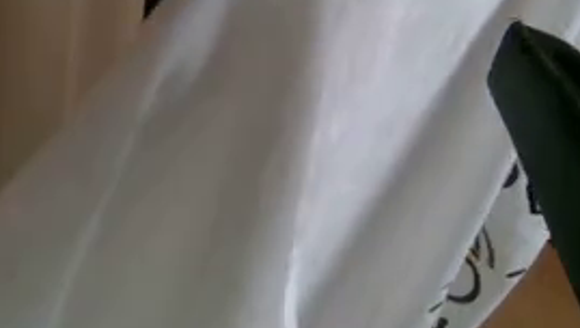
The spot at (22, 85) lies at roughly 37.9 inches from the camera.
From where the picture was taken, the spot at (59, 61) is about 39.0 inches away.
A string stretched from the spot at (72, 35) to the spot at (31, 11) would measure 4.0 inches.
The spot at (72, 35) sits deeper in the scene than the spot at (9, 9), by 5.2 inches.
